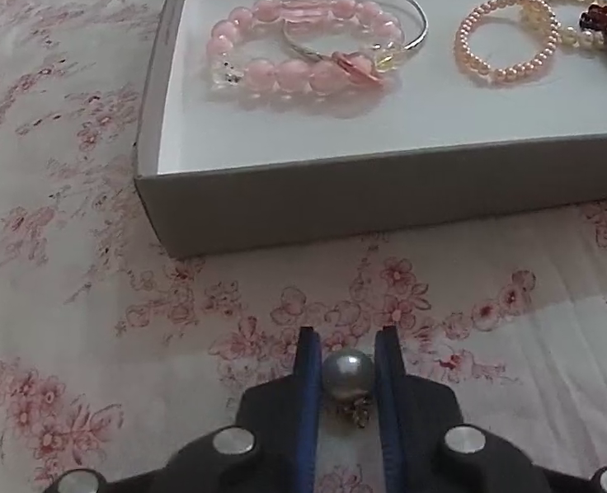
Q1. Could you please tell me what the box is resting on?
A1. A floral-patterned cloth

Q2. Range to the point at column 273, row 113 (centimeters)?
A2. Roughly 18.7 centimeters.

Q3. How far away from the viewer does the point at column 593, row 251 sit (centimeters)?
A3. Roughly 14.3 centimeters from the viewpoint.

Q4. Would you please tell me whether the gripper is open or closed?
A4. The gripper is closed around a small round object.

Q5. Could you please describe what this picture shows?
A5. A gripper holds a shiny, round, pearl-like bead above a floral cloth, near an open box containing beaded jewellery.

